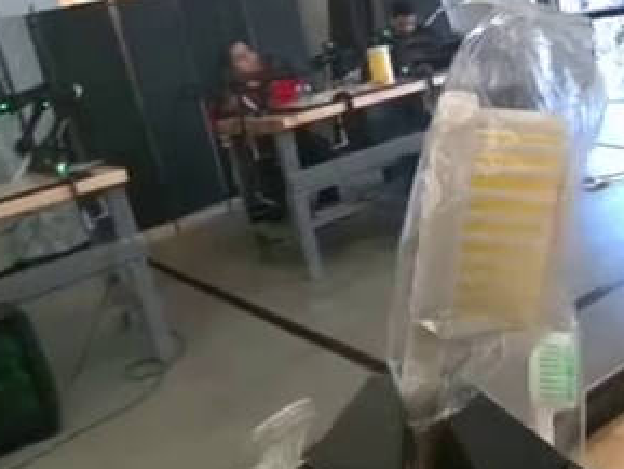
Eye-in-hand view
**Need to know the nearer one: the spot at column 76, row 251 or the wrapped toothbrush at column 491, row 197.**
the wrapped toothbrush at column 491, row 197

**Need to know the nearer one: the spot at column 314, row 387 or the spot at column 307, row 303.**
the spot at column 314, row 387

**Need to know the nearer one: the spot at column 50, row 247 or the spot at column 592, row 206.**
the spot at column 50, row 247

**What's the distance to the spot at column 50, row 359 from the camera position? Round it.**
3.3m

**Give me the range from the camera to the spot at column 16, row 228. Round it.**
3.0m

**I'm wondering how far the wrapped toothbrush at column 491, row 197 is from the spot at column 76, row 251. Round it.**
3.1m

